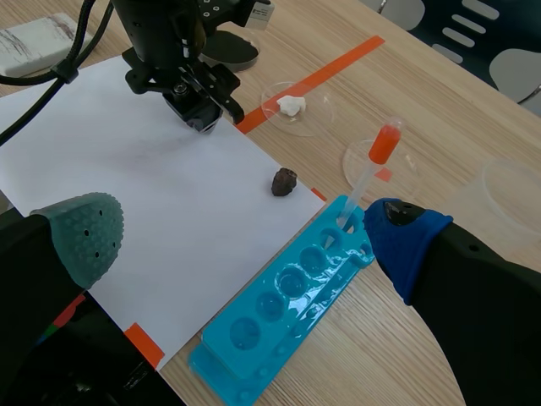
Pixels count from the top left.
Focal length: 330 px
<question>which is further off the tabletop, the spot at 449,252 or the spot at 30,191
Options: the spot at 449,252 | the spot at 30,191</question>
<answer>the spot at 449,252</answer>
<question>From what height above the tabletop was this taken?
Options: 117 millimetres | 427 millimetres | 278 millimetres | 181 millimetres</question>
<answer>278 millimetres</answer>
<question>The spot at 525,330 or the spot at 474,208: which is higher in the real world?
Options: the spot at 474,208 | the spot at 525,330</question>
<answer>the spot at 525,330</answer>
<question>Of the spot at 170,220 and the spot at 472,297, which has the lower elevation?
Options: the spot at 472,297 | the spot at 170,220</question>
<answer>the spot at 170,220</answer>
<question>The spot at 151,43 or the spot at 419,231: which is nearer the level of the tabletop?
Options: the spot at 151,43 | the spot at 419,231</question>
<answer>the spot at 151,43</answer>
